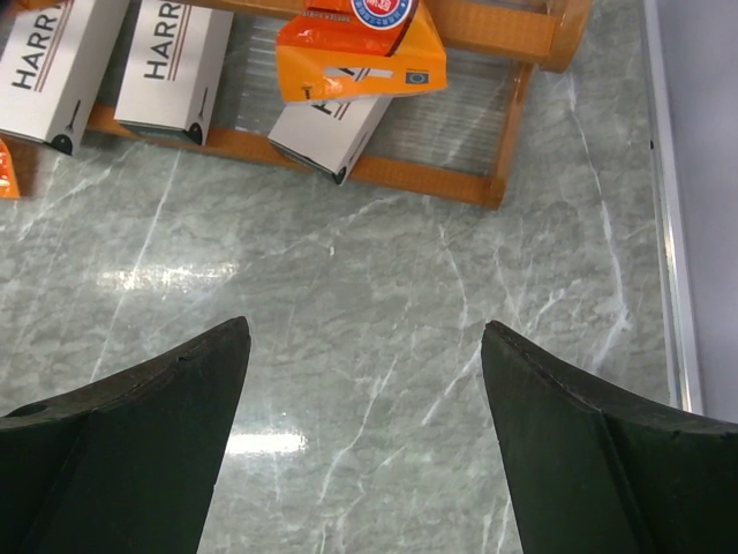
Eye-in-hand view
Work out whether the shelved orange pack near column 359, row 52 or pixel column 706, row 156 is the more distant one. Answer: Pixel column 706, row 156 is more distant.
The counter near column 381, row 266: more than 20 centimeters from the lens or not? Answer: yes
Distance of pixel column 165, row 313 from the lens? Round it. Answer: Looks like 38 centimeters.
